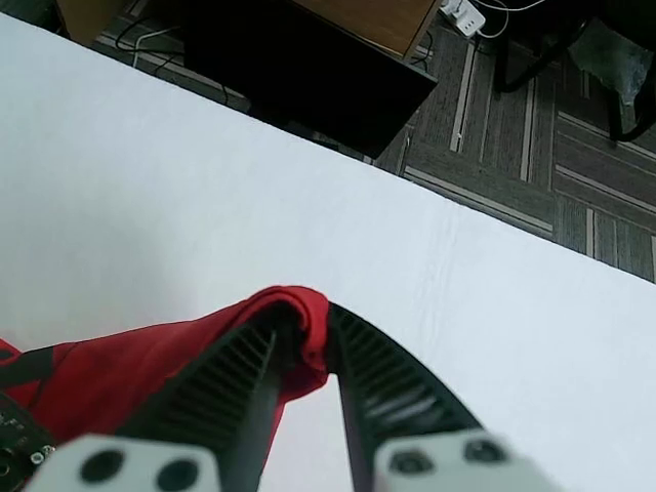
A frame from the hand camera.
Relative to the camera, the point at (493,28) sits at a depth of 57.8 inches.
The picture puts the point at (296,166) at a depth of 13.4 inches.
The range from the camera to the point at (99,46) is 42.3 inches.
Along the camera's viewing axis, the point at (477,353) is 12.5 inches out.
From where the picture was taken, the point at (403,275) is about 12.9 inches away.
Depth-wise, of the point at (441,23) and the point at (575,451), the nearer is the point at (575,451).
